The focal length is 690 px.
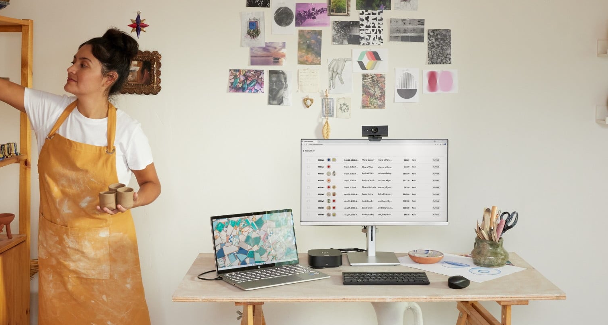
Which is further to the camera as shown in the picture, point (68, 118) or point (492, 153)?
point (492, 153)

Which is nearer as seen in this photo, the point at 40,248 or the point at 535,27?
the point at 40,248

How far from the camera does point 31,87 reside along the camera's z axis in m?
2.88

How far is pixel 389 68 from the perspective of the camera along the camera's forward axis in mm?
2948

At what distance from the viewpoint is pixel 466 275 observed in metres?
2.49

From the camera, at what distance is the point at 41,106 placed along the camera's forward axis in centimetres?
249

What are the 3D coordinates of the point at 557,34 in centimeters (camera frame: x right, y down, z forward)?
(108, -54, 295)

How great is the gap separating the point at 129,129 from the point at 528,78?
1.69 metres

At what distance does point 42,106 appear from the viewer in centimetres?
249

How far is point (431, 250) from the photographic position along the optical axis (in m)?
2.77

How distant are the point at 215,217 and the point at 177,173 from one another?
57cm

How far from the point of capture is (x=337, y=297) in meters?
2.23

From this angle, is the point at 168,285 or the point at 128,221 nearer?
the point at 128,221

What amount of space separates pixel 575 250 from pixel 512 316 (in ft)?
1.34

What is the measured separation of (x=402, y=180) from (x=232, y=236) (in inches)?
27.8

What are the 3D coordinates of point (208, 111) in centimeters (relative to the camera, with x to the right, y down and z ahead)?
(-41, -22, 295)

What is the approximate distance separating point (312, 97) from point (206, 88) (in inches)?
18.0

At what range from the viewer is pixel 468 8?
9.64 feet

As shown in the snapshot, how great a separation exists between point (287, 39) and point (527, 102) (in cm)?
107

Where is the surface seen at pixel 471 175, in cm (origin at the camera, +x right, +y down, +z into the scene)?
(73, 6, 300)

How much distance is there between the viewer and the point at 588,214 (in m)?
3.01
